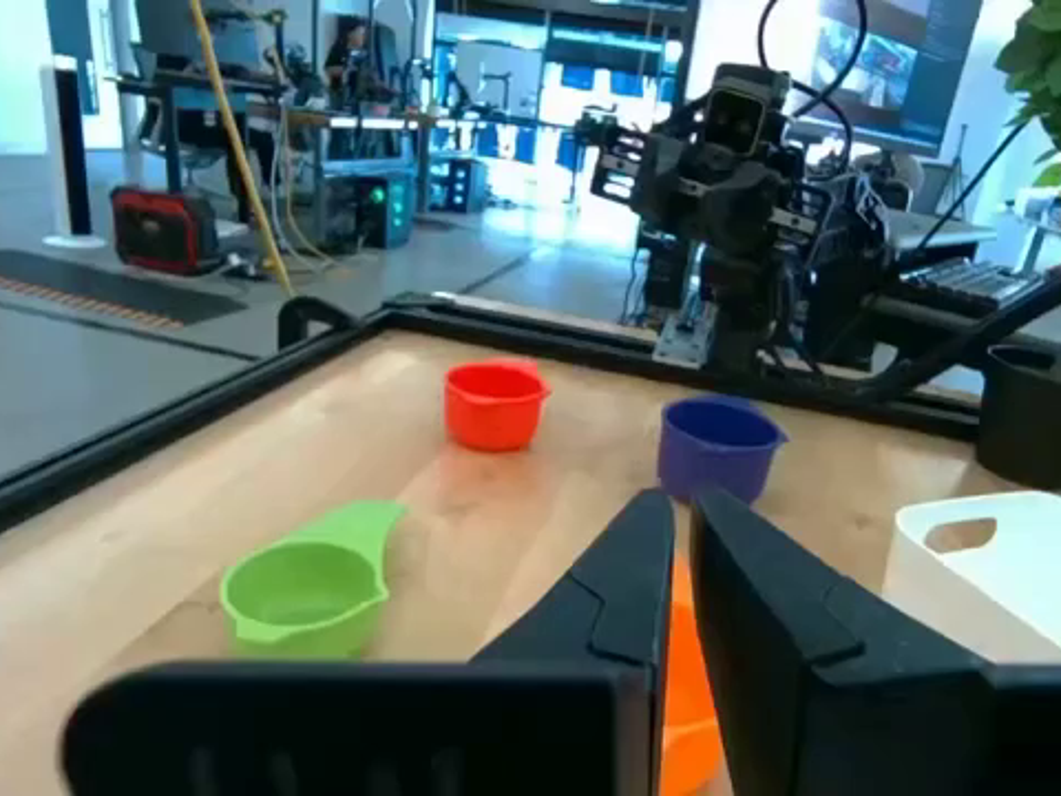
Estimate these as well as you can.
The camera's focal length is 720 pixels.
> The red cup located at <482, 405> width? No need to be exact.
About 7 cm.
